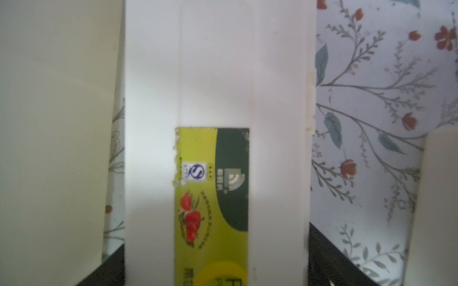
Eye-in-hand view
For the fingers to line up with the yellow-green label at [212, 157], the hand should shift 6 mm left.
Measured in the wrist cam image, the yellow-green label at [212, 157]'s vertical distance from the end effector's aim line is 55 mm up.
